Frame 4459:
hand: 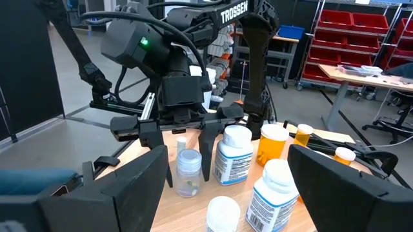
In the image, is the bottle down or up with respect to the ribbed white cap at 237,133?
down

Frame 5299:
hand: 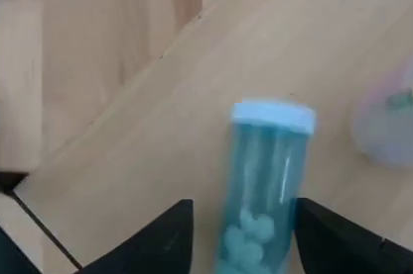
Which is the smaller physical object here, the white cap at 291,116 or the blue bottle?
the white cap

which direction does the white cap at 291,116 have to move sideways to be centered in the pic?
left

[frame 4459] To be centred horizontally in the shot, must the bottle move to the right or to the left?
left

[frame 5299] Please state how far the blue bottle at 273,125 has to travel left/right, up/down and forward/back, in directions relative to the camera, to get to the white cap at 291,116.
0.2 inches right, 0.1 inches up, 0.0 inches forward

